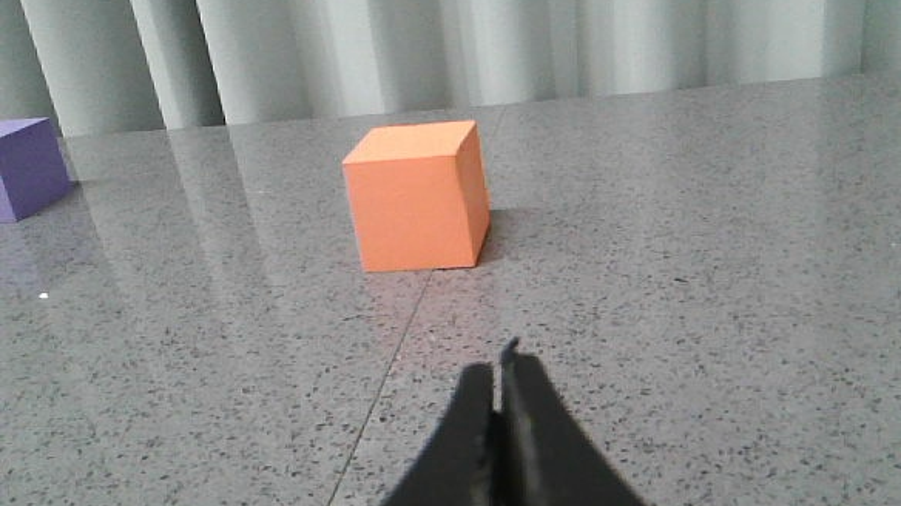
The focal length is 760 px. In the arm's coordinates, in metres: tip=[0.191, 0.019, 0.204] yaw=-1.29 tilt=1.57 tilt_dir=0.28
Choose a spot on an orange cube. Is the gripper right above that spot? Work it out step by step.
Orange cube: pixel (414, 196)
Where the gripper would land: below the picture
Error right in the picture ~ -0.049 m
Error up in the picture ~ 0.263 m
Picture right, in the arm's axes = (cos(yaw), sin(yaw)) = (cos(-1.29), sin(-1.29)) = (0.277, -0.961)
Picture up, in the arm's axes = (-sin(yaw), cos(yaw)) = (0.961, 0.277)
Move = error right * picture right + error up * picture up = -0.049 * (0.277, -0.961) + 0.263 * (0.961, 0.277) = (0.239, 0.120) m
New position = tip + move = (0.191, 0.019) + (0.239, 0.120) = (0.430, 0.139) m
Distance to move = sqrt(0.239**2 + 0.120**2) = 0.267 m
Lined up (within 0.02 m)? 0.267 >= 0.02, so no
